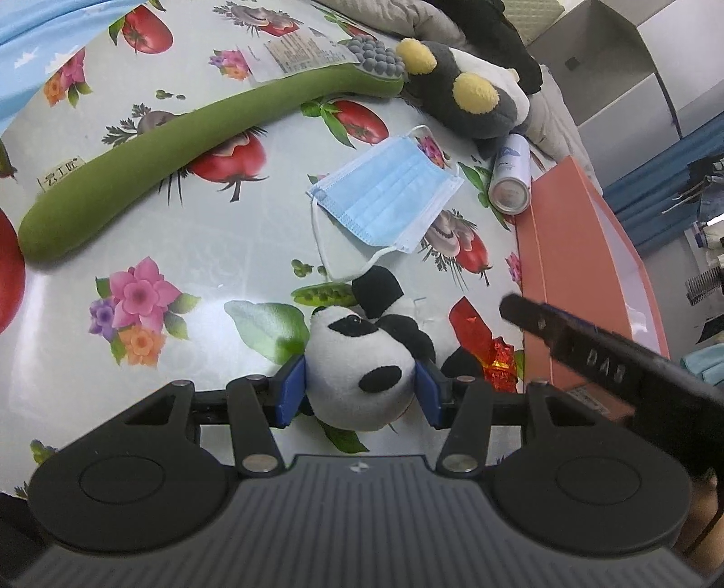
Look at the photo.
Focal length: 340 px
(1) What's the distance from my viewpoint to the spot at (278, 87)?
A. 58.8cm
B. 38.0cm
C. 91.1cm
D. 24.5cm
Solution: D
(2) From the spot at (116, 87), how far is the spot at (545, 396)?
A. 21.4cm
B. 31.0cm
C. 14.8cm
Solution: B
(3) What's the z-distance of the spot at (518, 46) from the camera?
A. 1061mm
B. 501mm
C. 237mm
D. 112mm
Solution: B
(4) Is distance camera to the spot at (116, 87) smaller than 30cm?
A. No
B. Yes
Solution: B
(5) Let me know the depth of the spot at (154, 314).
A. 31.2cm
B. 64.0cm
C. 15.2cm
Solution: C
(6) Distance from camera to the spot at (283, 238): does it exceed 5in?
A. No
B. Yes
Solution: B
